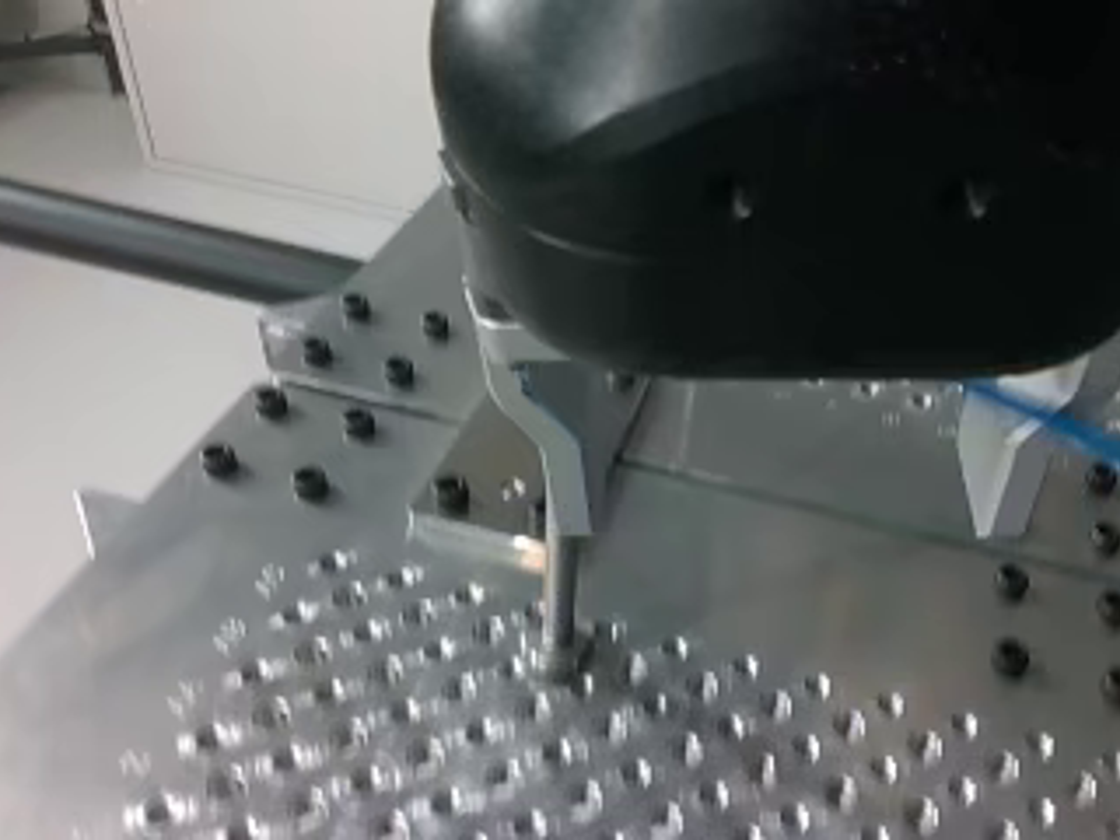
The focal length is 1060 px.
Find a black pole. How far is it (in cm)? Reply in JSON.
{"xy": [215, 260], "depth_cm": 46.8}
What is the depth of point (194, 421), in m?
1.335
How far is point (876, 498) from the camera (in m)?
0.357
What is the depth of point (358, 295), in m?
0.399
